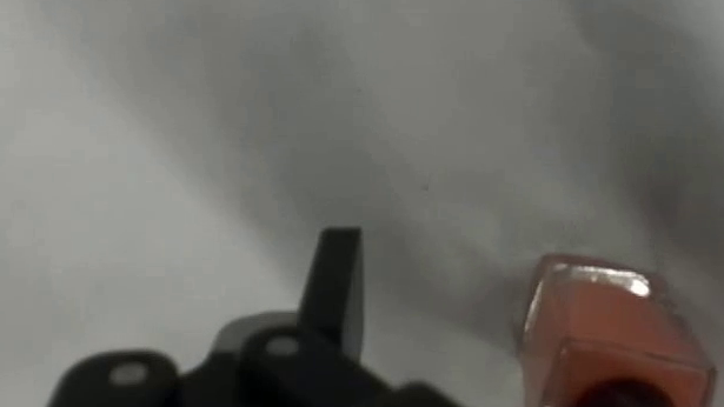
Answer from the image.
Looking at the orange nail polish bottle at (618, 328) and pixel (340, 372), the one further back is the orange nail polish bottle at (618, 328).
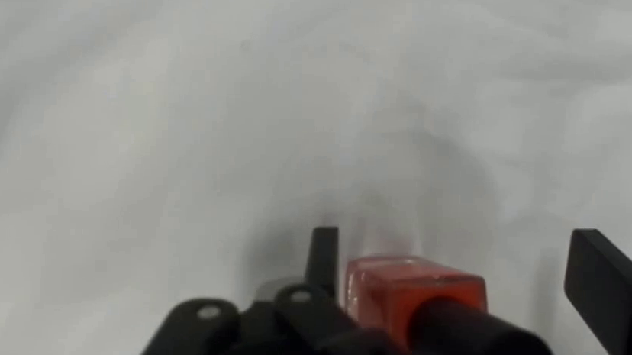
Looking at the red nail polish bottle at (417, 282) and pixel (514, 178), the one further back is pixel (514, 178).
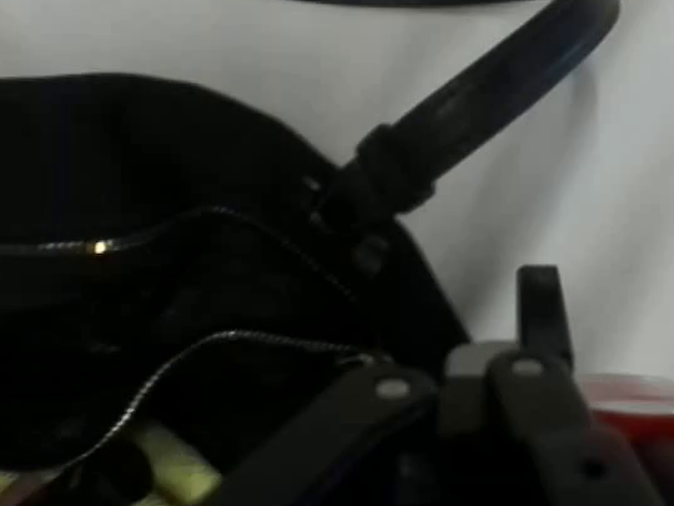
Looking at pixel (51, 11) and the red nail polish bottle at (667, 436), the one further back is pixel (51, 11).
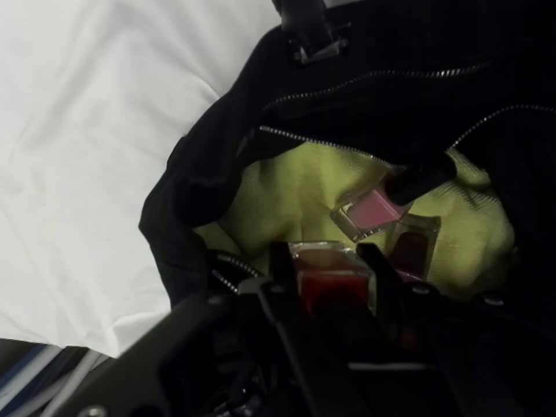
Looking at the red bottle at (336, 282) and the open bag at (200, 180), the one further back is the open bag.
